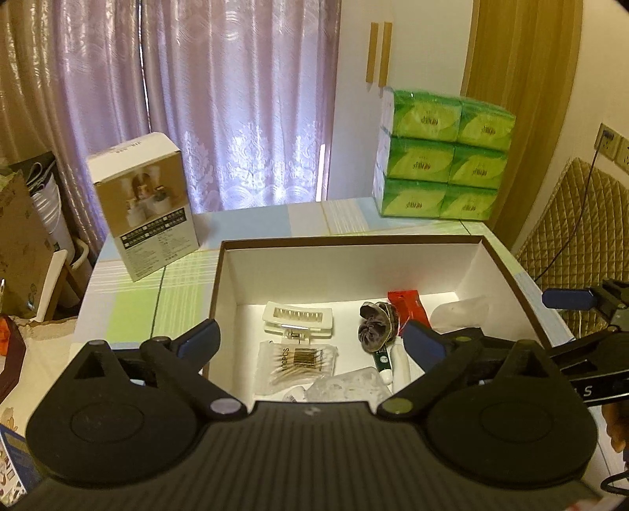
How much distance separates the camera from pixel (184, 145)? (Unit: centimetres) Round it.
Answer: 116 centimetres
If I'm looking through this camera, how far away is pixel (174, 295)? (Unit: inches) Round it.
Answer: 16 inches
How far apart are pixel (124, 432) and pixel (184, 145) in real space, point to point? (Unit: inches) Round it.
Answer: 53 inches
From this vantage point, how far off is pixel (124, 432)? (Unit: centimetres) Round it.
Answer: 4 centimetres
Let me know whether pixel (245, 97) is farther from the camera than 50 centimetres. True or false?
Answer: true
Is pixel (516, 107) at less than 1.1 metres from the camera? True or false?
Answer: true
